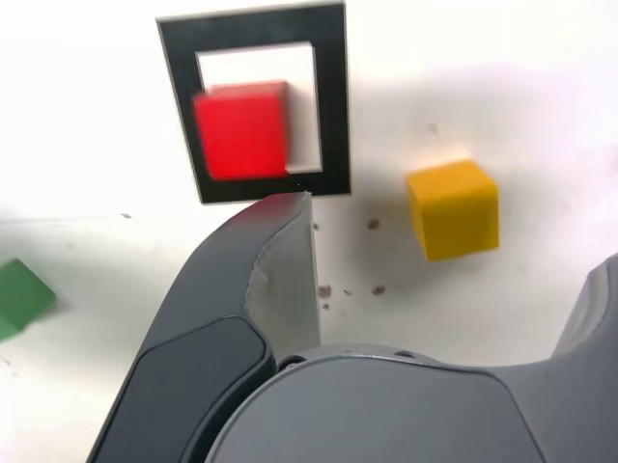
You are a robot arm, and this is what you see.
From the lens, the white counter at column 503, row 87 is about 20.4 centimeters away.
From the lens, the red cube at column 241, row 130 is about 17.9 centimeters away.
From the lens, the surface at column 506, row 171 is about 22.8 centimeters away.
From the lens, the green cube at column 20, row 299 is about 26.3 centimeters away.
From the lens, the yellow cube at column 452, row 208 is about 19.7 centimeters away.
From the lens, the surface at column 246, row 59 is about 20.1 centimeters away.
